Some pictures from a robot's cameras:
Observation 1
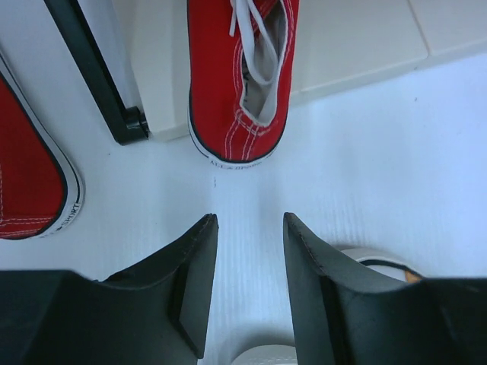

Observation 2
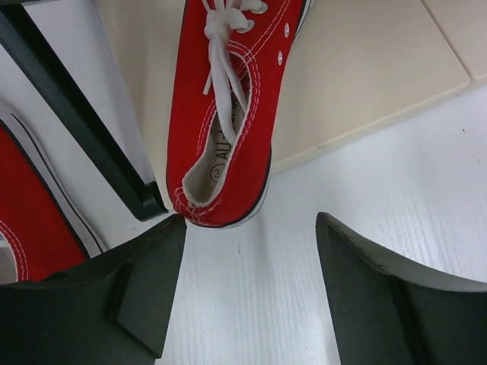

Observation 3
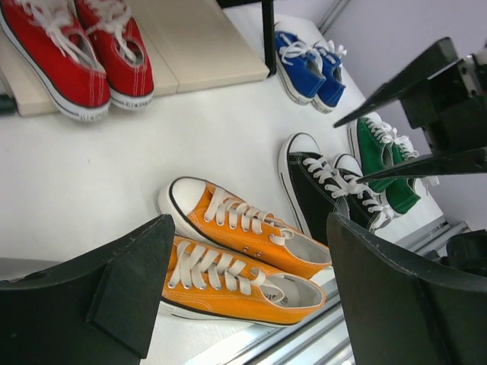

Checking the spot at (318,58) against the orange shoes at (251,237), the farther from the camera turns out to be the spot at (318,58).
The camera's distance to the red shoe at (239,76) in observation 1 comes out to 16 cm.
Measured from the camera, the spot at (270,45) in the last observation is 65 cm away.
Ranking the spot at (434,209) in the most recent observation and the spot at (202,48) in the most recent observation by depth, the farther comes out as the spot at (434,209) in the most recent observation.
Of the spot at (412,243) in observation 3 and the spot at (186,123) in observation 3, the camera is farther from the spot at (412,243) in observation 3.
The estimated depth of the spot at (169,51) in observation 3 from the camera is 53 cm.
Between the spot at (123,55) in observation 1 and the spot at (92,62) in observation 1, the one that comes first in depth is the spot at (92,62) in observation 1.
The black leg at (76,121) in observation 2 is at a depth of 17 cm.
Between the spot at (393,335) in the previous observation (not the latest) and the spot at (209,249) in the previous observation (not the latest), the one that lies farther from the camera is the spot at (209,249) in the previous observation (not the latest).
